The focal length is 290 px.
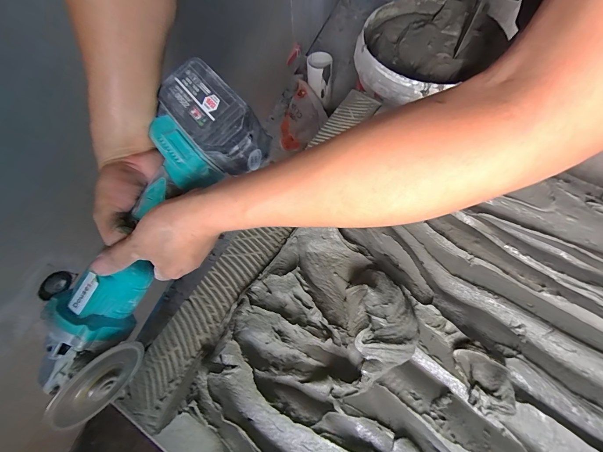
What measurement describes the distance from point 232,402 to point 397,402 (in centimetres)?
18.3

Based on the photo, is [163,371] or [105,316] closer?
[105,316]

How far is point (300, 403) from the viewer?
32.0cm

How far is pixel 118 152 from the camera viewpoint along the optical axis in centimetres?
30.4

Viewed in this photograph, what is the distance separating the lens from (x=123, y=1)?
248 mm

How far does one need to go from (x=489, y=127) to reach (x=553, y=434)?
0.352 m

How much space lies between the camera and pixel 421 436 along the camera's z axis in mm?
307

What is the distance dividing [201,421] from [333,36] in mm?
1355

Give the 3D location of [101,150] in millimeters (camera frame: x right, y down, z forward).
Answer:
(-208, -78, 303)

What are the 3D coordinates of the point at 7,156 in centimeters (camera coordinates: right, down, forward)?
(-32.5, -7.6, 32.1)

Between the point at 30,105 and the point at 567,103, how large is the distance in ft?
1.477

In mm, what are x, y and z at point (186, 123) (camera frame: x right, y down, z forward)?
(-119, -106, 300)

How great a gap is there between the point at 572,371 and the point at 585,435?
0.062 metres

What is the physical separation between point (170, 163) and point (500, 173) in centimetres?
28.6

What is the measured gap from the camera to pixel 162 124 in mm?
315

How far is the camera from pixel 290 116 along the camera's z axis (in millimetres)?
921

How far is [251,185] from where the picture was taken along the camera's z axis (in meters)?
0.227

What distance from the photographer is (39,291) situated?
403 millimetres

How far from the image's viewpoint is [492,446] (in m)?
0.298

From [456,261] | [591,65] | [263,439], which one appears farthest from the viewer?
[456,261]

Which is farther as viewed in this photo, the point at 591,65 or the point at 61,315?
the point at 61,315

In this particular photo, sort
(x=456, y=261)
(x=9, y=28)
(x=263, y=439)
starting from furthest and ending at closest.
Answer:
(x=456, y=261), (x=263, y=439), (x=9, y=28)

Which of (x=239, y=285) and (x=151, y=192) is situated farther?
(x=239, y=285)
